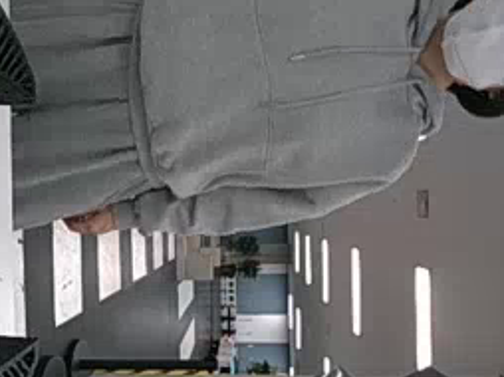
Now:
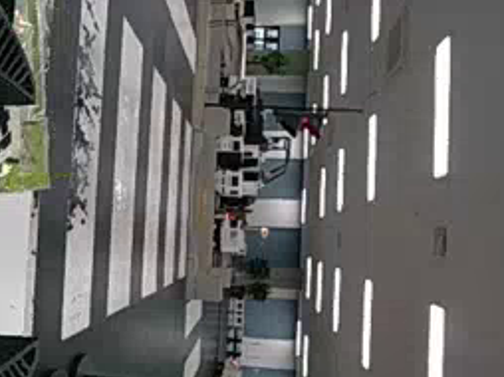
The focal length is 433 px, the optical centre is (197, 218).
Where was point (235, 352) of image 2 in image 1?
[229, 329]
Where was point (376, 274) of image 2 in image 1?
[361, 242]
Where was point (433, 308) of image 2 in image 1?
[418, 271]
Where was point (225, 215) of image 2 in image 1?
hidden
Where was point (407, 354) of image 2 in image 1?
[396, 317]
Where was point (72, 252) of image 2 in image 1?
[59, 240]
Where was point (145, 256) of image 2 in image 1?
[134, 241]
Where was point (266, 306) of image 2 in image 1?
[257, 282]
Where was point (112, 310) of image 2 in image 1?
[104, 294]
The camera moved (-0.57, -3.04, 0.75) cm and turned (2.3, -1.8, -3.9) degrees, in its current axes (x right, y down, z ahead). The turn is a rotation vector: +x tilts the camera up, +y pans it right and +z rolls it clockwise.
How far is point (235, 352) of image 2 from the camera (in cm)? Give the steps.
Match in image 1: (229, 329)
Lens distortion: small
With the camera's turn undone = (229, 329) rotated by (-2.3, 1.8, 3.9) degrees = (235, 350)
Disparity in y = 350 - 352 = -2 px, too small to triangulate
Depth by eye: about 1361.7 cm
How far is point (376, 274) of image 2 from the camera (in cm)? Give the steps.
Match in image 1: (361, 242)
Lens distortion: small
With the camera's turn undone = (361, 242) rotated by (-2.3, 1.8, 3.9) degrees = (375, 272)
Disparity in y = 272 - 274 = -2 px, too small to triangulate
Depth by eye: about 586.5 cm
